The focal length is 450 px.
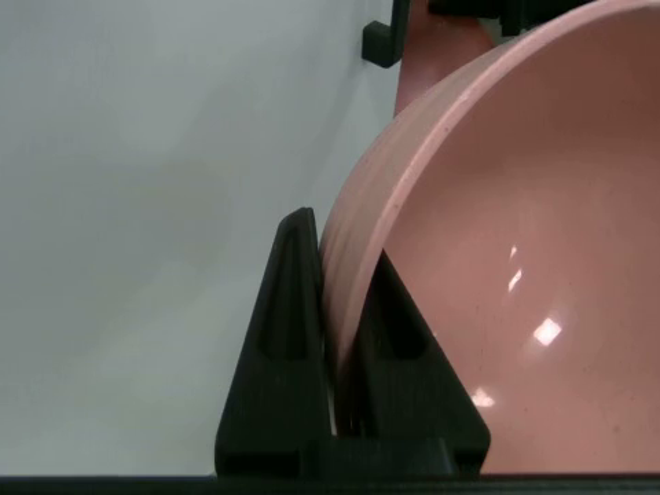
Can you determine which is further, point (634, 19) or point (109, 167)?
point (109, 167)

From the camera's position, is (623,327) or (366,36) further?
(366,36)

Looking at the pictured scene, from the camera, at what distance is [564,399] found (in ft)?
0.527

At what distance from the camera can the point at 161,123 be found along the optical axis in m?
0.183

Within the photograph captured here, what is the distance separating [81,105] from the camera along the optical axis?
0.152 metres

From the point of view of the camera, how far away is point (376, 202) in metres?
0.083

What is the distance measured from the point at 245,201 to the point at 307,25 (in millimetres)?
97

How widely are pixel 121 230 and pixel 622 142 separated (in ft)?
0.631

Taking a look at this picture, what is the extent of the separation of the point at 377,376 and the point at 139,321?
8.07 inches

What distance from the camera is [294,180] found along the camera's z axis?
285mm

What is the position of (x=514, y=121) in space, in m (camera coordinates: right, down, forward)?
(0.052, -0.035, 0.131)

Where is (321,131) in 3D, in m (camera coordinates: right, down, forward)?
(-0.006, -0.071, 0.277)

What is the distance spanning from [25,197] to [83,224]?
28 mm

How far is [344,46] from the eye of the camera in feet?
0.823

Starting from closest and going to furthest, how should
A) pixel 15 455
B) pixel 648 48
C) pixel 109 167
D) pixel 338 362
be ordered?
pixel 338 362, pixel 648 48, pixel 109 167, pixel 15 455

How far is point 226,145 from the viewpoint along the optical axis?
0.220 m

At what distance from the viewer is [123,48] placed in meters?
0.153

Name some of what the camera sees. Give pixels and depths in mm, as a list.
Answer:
- bowl (542, 261): 163 mm
